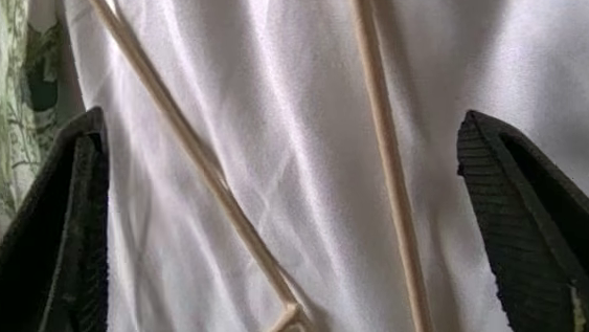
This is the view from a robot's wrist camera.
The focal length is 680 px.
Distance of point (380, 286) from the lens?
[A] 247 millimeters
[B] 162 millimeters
B
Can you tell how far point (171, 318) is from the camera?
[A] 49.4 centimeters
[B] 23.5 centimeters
B
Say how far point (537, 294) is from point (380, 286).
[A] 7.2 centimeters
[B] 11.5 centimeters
A
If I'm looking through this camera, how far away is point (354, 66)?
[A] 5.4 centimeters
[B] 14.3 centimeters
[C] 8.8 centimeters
B
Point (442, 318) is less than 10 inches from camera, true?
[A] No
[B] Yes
B
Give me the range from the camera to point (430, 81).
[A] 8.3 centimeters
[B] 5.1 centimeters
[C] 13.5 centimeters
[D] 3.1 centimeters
C
